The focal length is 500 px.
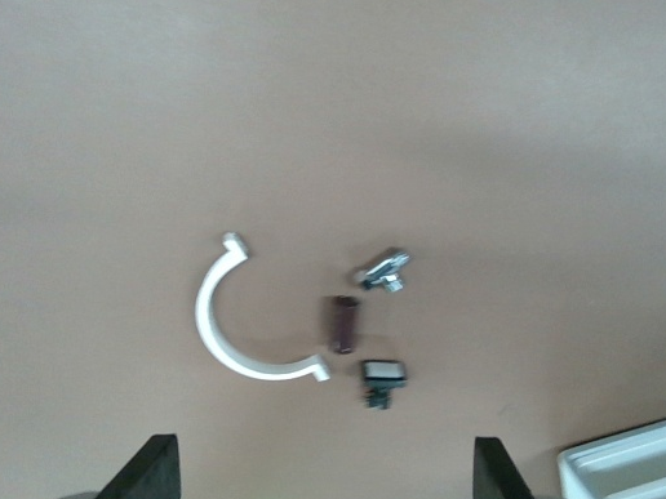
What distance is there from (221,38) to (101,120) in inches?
5.56

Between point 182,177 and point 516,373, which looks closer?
point 182,177

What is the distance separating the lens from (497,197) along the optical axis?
0.542 meters

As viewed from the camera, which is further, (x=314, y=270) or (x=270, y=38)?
(x=314, y=270)

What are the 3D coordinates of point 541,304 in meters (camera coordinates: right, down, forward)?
(0.250, 0.067, 0.586)

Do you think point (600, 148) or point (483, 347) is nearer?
point (600, 148)

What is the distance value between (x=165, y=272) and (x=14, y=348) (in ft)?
0.645

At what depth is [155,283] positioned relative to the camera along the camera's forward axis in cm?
55.3

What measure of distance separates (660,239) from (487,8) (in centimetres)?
33.3

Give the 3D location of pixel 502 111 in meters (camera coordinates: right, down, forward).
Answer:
(0.175, -0.142, 0.513)

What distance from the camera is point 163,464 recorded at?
0.139m

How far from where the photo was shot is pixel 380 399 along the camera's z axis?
1.935 ft

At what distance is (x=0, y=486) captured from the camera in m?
0.626

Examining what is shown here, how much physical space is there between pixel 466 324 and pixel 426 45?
0.311m

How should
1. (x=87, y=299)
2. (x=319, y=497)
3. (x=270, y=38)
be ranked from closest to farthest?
(x=270, y=38) < (x=87, y=299) < (x=319, y=497)

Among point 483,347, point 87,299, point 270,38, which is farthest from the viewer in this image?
point 483,347

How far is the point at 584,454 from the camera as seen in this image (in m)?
0.637

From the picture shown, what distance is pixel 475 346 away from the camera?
59.8 centimetres

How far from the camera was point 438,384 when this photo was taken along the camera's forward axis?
0.613 m

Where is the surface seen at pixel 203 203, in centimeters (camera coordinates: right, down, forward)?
(-13.4, -4.7, 52.9)

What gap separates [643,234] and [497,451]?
0.540 metres

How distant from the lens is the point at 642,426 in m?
0.653

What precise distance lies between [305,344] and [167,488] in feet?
1.460
